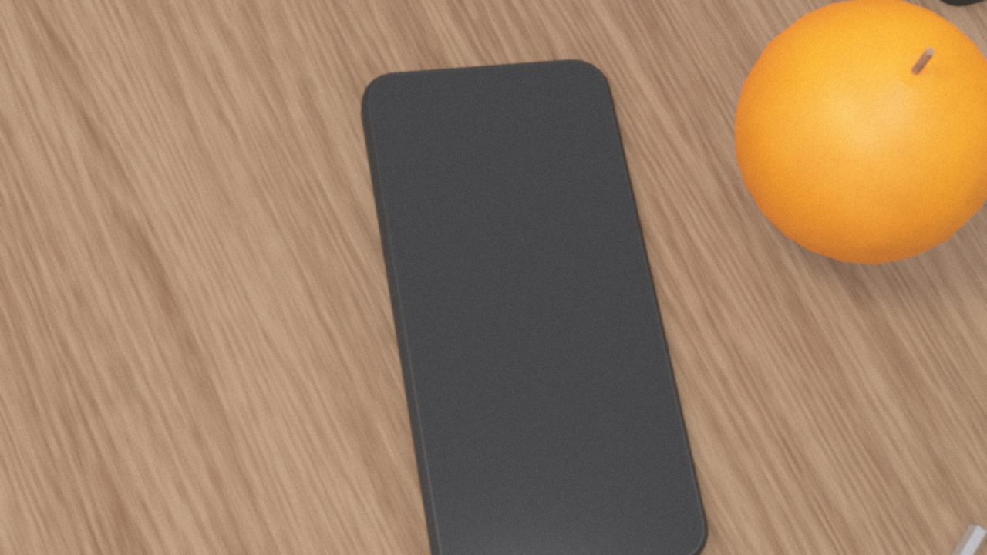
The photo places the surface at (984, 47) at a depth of 21.0 in.
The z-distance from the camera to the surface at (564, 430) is 17.8 in.
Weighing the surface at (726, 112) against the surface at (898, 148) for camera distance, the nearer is the surface at (898, 148).
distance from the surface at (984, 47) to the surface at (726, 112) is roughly 3.7 in
